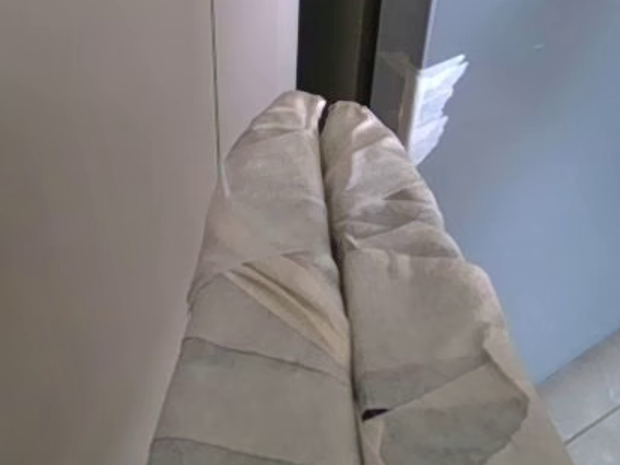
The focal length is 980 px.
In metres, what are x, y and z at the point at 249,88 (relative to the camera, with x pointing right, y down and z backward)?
(-0.042, -0.096, -0.651)

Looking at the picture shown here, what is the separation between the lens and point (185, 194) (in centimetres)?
67.9

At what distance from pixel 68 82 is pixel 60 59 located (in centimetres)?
1.9

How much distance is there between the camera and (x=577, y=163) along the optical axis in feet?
2.772

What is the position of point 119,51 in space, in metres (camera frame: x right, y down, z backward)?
(-0.110, -0.103, -0.553)

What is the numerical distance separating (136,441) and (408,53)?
44.6 cm

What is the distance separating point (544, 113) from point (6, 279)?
40.7cm

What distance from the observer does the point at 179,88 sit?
60.7cm

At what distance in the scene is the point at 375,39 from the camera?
652 mm

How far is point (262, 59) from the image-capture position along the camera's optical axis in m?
0.642

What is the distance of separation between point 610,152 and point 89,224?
47.3 centimetres

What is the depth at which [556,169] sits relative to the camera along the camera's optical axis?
0.828 m

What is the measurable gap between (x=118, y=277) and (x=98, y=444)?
20.2cm

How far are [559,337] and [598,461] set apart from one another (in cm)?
17.2

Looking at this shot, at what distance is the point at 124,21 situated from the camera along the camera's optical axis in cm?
54.1

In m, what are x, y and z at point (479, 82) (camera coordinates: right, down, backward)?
(0.110, -0.101, -0.664)

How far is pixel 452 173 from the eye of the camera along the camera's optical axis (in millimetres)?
722

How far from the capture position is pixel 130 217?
65.8 centimetres

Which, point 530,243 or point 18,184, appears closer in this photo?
point 18,184
